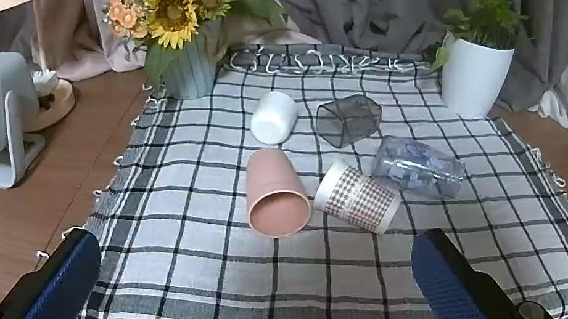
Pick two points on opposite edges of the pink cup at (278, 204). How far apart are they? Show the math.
Physical size: about 11.5 cm
Edges: (277, 148), (279, 237)
Apparent size = sqrt((279 - 277)^2 + (237 - 148)^2) = 89 px
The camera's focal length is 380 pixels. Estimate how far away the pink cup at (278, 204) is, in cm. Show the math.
Distance from the camera = focal length * physical size / apparent size = 380 * 11.5 / 89 = 49.1 cm
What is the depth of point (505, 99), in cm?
68.7
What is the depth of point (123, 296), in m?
0.372
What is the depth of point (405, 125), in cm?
63.9
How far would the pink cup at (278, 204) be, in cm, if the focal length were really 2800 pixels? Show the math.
Distance from the camera = focal length * physical size / apparent size = 2800 * 11.5 / 89 = 361.8 cm
